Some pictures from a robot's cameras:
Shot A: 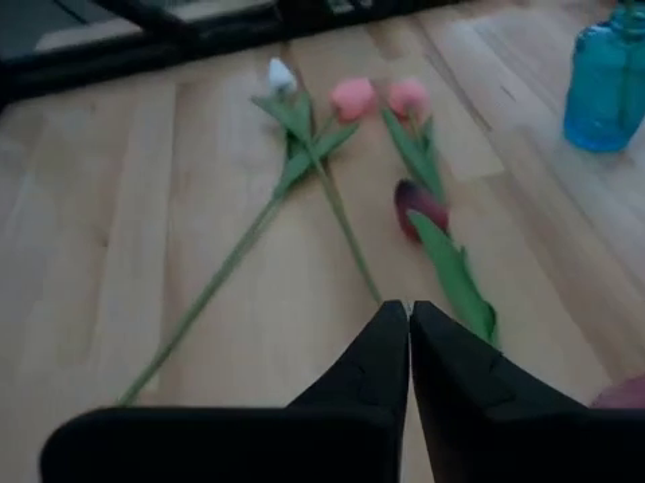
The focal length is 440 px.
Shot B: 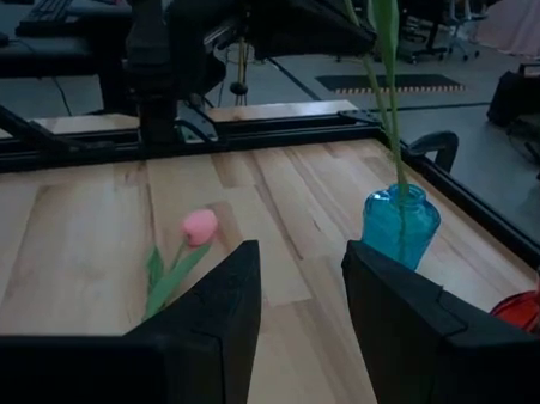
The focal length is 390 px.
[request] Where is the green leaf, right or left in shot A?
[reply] Right.
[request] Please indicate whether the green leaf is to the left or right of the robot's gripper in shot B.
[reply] Left.
